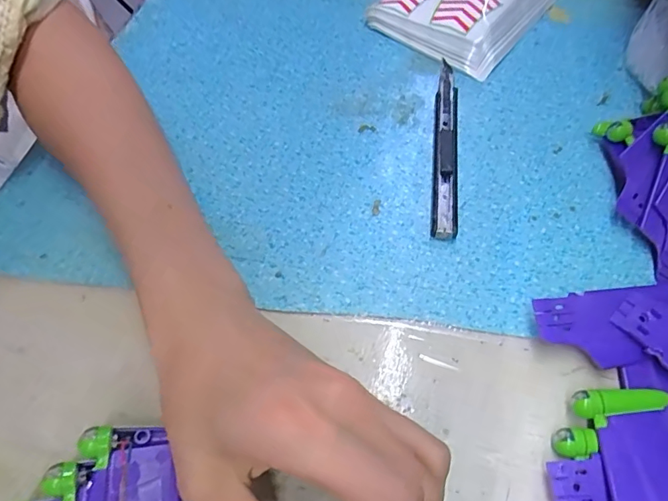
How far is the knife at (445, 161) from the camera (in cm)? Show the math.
Opposite edges: (444, 60), (444, 240)
True size across the line of sight ≈ 11.7 cm
Size in the image = 240 − 60 = 180 px
Focal length ≈ 480 px
Distance = focal length × true size / size in the image = 480 × 11.7 / 180 = 31.2 cm
